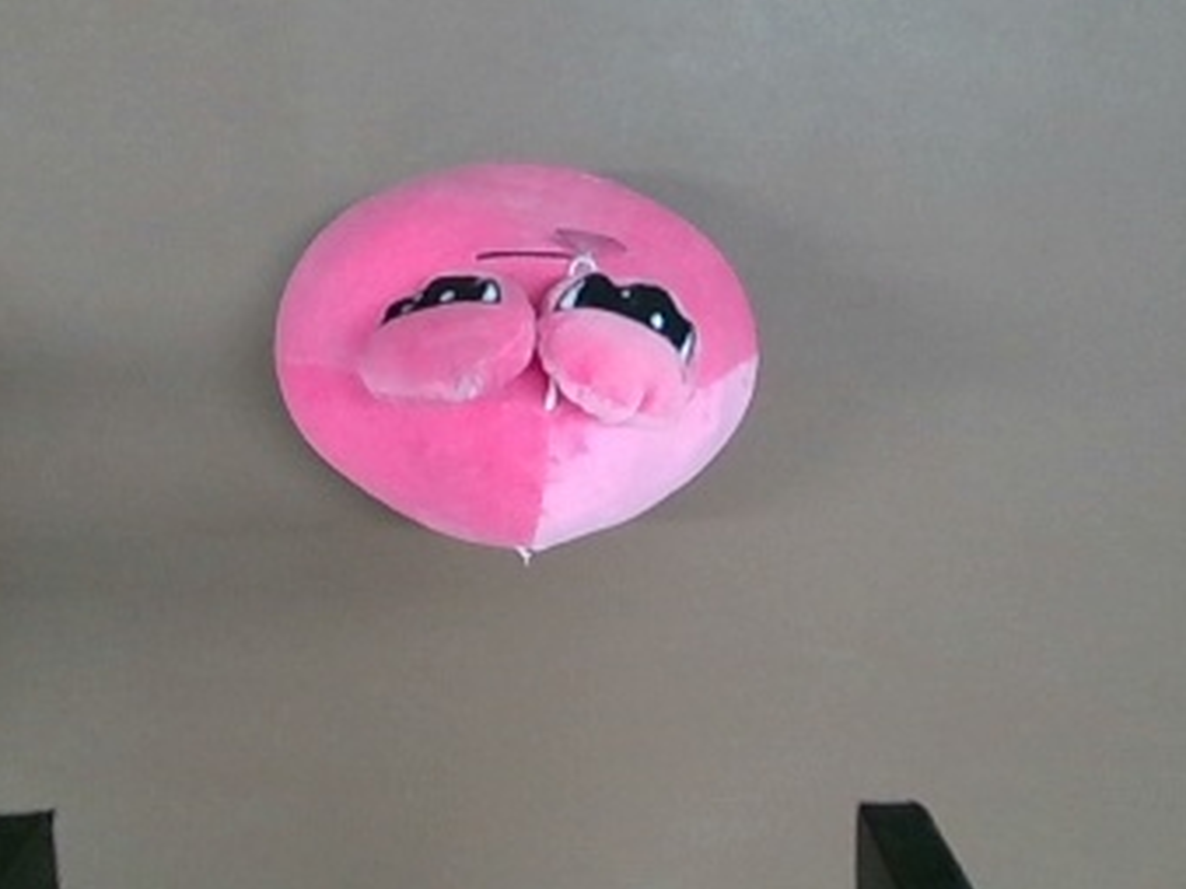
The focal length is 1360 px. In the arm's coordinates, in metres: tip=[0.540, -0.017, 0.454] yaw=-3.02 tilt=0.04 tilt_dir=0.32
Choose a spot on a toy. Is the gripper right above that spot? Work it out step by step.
Toy: pixel (516, 341)
Where the gripper would land: (546, 402)
Offset right in the picture ≈ -0.009 m
Offset up in the picture ≈ 0.024 m
Picture right, in the arm's axes = (cos(yaw), sin(yaw)) = (cos(-3.02), sin(-3.02)) = (-0.993, -0.121)
Picture up, in the arm's axes = (-sin(yaw), cos(yaw)) = (0.121, -0.993)
Move = offset right · picture right + offset up · picture up = -0.009 · (-0.993, -0.121) + 0.024 · (0.121, -0.993) = (0.012, -0.023) m
New position = tip + move = (0.540, -0.017) + (0.012, -0.023) = (0.552, -0.040) m
Distance to move = √(0.012² + (-0.023)²) = 0.026 m
Lined up (within 0.02 m)? 0.026 ≥ 0.02, so no
